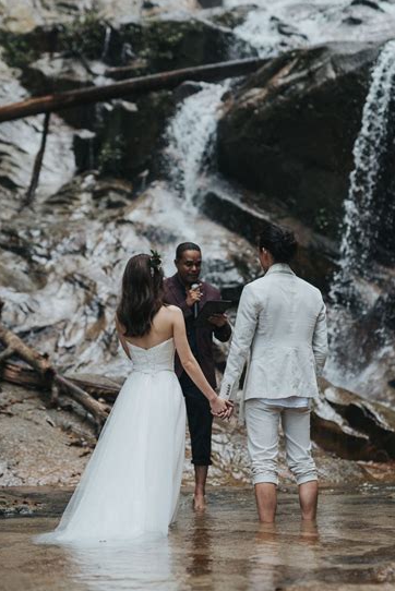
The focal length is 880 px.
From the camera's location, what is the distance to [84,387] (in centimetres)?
1068

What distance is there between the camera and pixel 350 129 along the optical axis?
629 inches

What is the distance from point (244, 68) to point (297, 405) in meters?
13.8

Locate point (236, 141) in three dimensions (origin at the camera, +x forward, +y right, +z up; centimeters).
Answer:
(1687, 74, 296)

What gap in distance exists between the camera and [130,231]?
52.1ft

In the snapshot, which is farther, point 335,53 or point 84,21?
point 84,21

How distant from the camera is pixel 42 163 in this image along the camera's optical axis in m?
18.7

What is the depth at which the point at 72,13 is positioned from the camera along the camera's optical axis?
23332mm

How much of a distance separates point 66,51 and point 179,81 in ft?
15.5

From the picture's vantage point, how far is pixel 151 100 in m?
19.1

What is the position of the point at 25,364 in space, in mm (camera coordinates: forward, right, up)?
(11512, -2237, -903)

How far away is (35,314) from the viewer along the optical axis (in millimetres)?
14162

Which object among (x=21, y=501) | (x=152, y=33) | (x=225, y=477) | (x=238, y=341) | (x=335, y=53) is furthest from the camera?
(x=152, y=33)

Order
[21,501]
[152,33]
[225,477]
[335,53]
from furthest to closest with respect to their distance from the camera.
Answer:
[152,33] → [335,53] → [225,477] → [21,501]

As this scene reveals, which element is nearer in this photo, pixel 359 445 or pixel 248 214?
pixel 359 445

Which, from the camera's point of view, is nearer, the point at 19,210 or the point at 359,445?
the point at 359,445

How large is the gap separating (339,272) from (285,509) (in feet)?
30.6

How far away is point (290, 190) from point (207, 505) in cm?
999

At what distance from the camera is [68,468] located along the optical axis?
365 inches

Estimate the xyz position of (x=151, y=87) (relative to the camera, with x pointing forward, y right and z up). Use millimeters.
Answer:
(17989, -945, 4240)

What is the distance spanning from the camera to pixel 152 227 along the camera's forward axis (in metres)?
16.0

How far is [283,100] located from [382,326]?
14.7 ft

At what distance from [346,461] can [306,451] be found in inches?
185
